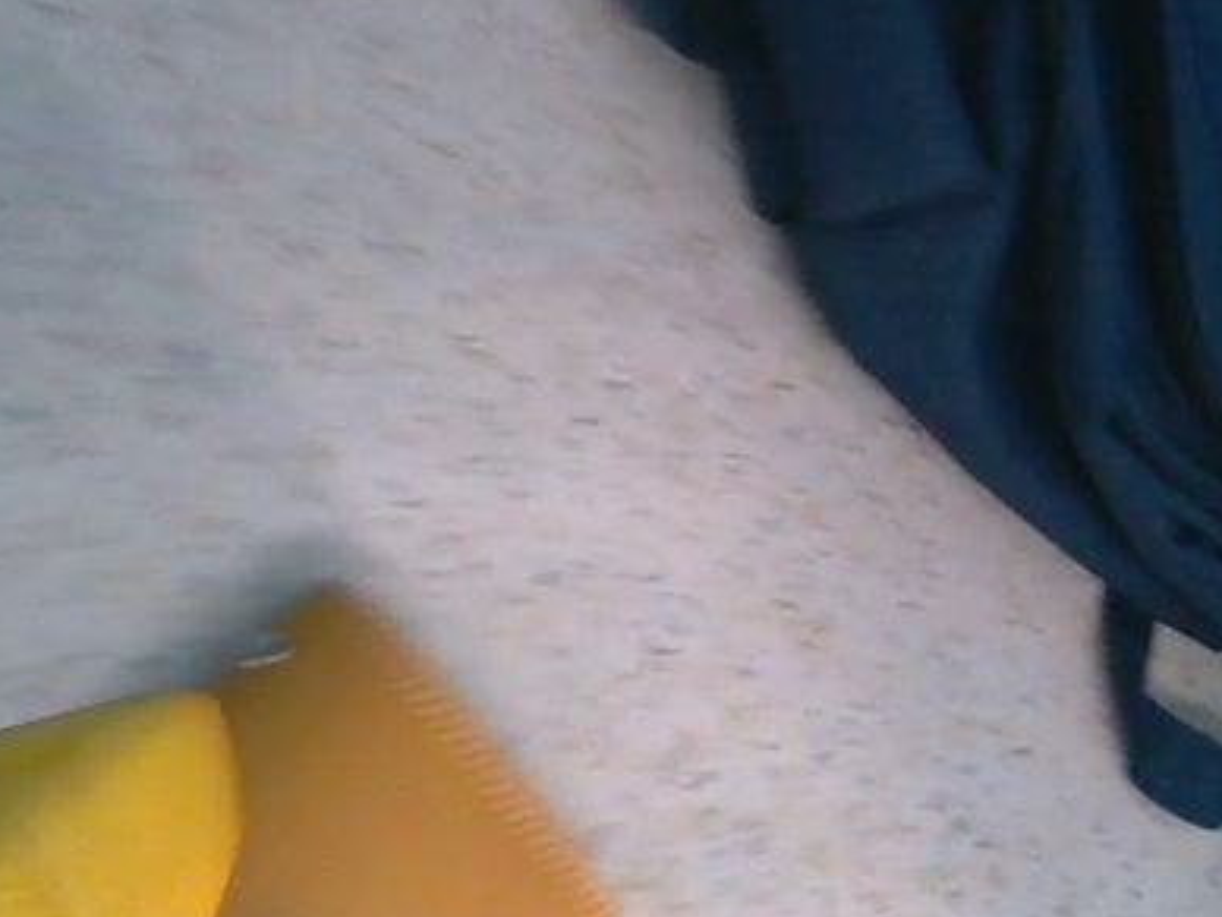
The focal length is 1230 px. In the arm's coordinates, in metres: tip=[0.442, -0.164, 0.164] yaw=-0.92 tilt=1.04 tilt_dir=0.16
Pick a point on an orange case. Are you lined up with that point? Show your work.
Orange case: at (401, 858)
Spot straight below the gripper: (283, 791)
Error right in the image: about 0.020 m
Error up in the image: about -0.010 m
Image right, in the arm's axes = (cos(yaw), sin(yaw)) = (cos(-0.92), sin(-0.92)) = (0.606, -0.796)
Image up, in the arm's axes = (-sin(yaw), cos(yaw)) = (0.796, 0.606)
Move = error right * image right + error up * image up = 0.020 * (0.606, -0.796) + (-0.010) * (0.796, 0.606) = (0.004, -0.022) m
Target = tip + move = (0.442, -0.164) + (0.004, -0.022) = (0.446, -0.186) m
Length of the move = sqrt(0.004^2 + (-0.022)^2) = 0.022 m
Lined up (within 0.02 m)? 0.022 >= 0.02, so no
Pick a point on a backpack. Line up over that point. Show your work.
Backpack: at (1217, 102)
Spot straight below the gripper: (283, 791)
Error right in the image: about 0.196 m
Error up in the image: about 0.170 m
Image right, in the arm's axes = (cos(yaw), sin(yaw)) = (cos(-0.92), sin(-0.92)) = (0.606, -0.796)
Image up, in the arm's axes = (-sin(yaw), cos(yaw)) = (0.796, 0.606)
Move = error right * image right + error up * image up = 0.196 * (0.606, -0.796) + 0.170 * (0.796, 0.606) = (0.254, -0.053) m
Target = tip + move = (0.442, -0.164) + (0.254, -0.053) = (0.696, -0.217) m
Length of the move = sqrt(0.254^2 + (-0.053)^2) = 0.259 m
Lined up before the move (within 0.02 m)? 0.259 >= 0.02, so no
